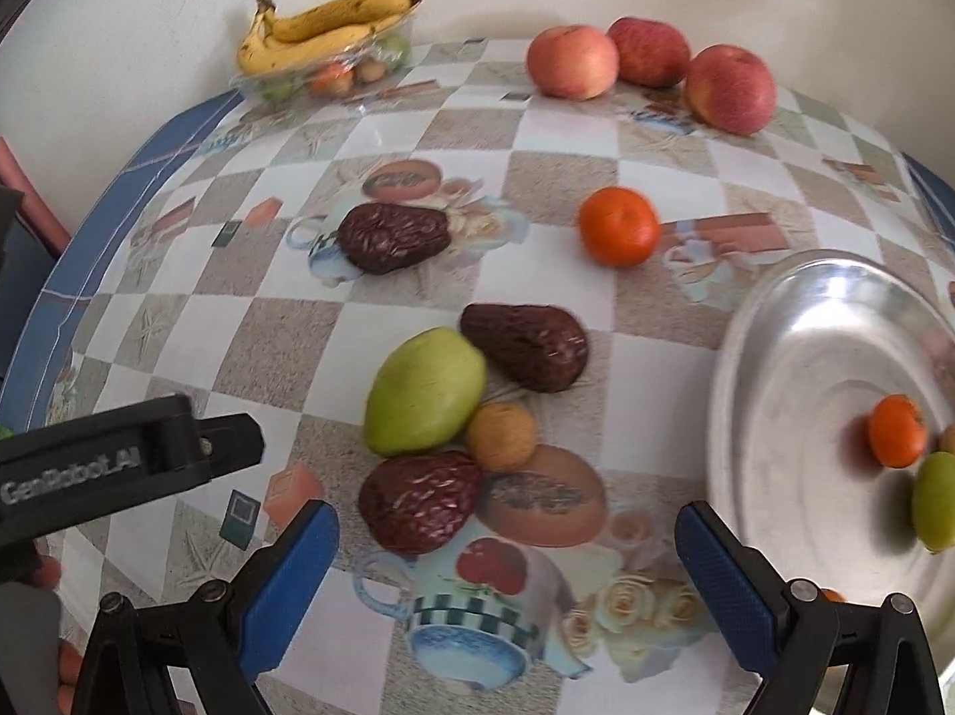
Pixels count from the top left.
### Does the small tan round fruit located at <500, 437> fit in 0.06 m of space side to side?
yep

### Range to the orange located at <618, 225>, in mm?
I'd say 166 mm.

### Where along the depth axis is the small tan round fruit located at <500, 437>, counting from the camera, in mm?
140 mm, roughly.

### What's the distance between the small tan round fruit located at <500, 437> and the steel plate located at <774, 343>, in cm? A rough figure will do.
I'd say 13 cm.

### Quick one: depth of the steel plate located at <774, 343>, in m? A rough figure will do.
Depth: 0.16 m.

